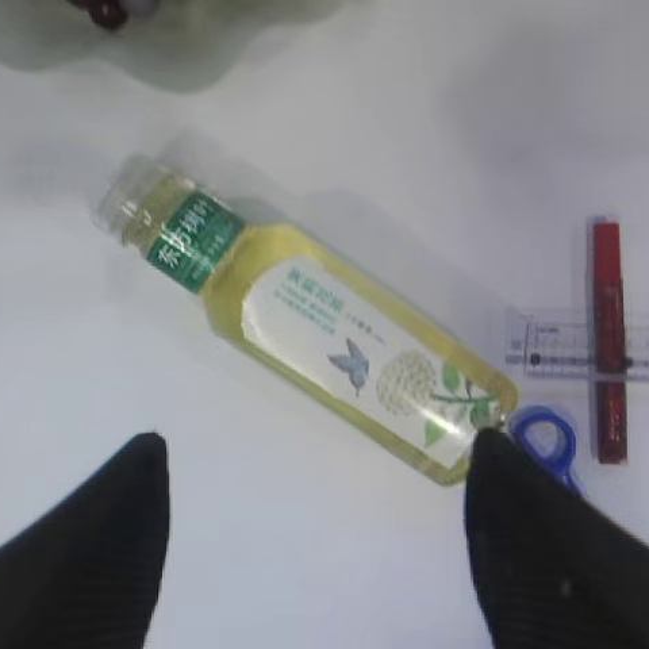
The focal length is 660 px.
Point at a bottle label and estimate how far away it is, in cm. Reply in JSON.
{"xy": [202, 230], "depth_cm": 28.8}
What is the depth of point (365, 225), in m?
0.346
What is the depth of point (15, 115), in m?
0.326
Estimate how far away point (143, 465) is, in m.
0.103
